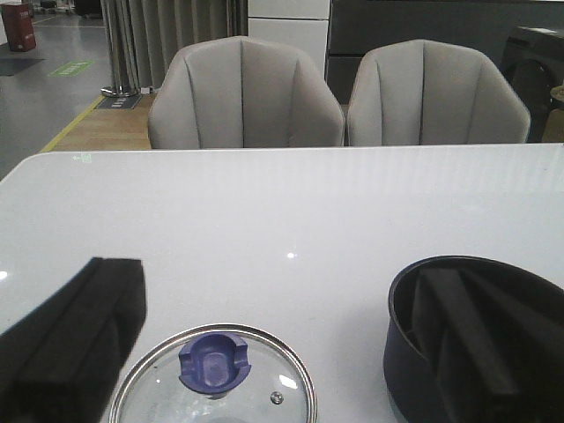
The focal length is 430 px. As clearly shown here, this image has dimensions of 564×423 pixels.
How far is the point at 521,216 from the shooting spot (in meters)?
0.681

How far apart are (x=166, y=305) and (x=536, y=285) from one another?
37.4 centimetres

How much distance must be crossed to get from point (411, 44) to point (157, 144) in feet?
2.454

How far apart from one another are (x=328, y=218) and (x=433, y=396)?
36.1 centimetres

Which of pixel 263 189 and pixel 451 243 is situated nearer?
pixel 451 243

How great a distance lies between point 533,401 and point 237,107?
1120mm

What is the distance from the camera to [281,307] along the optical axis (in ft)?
1.588

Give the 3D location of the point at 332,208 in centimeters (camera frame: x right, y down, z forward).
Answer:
(8.0, 2.6, 69.1)

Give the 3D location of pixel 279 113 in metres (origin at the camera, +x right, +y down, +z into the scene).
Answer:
(-0.008, -0.207, 1.137)

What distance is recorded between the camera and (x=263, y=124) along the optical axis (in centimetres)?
115.3

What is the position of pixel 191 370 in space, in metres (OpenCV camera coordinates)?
(-0.072, 0.141, 0.343)

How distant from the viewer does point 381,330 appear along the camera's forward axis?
454mm

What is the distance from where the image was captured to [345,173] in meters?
0.808

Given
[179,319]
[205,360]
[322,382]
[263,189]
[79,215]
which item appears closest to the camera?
[205,360]

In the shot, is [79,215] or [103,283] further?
[79,215]

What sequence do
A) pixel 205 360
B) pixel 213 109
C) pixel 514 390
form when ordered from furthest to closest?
pixel 213 109, pixel 205 360, pixel 514 390

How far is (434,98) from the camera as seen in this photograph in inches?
47.14

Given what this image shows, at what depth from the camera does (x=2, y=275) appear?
0.527 m

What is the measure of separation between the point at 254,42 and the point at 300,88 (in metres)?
0.185

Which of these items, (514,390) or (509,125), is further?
(509,125)

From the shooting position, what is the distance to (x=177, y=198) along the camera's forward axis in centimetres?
70.7

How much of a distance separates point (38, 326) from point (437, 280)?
0.080 metres

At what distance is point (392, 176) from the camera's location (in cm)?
80.1
